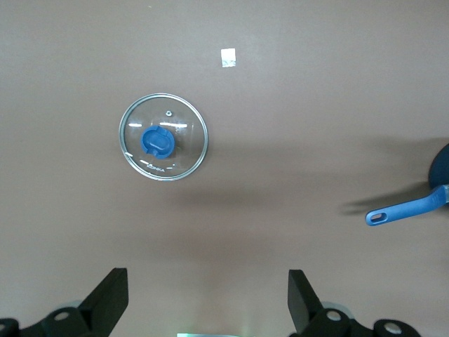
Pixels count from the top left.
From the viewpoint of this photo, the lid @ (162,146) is 48.3 centimetres away.
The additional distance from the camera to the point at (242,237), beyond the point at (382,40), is 10.9 centimetres.
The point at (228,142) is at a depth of 53.8 centimetres.
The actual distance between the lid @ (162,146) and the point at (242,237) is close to 26.5 centimetres.
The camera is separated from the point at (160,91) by 51.1 centimetres.
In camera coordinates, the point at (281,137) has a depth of 53.5 centimetres.
